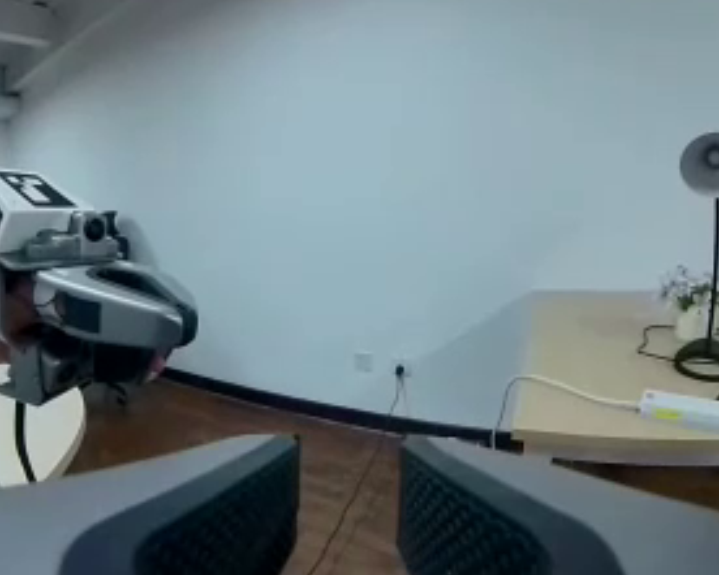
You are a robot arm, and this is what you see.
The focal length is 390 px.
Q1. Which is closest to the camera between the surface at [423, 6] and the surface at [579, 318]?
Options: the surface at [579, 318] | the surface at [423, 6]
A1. the surface at [579, 318]

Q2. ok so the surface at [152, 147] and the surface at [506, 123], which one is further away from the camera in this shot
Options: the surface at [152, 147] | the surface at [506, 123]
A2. the surface at [152, 147]

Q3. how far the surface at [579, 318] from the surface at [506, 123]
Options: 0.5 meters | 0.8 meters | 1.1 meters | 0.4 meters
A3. 0.8 meters

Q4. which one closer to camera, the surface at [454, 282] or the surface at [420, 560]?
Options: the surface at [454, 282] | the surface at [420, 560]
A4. the surface at [420, 560]

